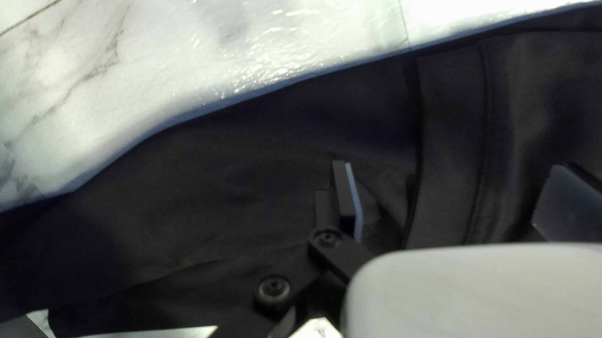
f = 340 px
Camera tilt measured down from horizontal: 60°
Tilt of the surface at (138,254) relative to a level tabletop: 8°
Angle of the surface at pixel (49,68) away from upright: 90°
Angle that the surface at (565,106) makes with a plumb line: 70°
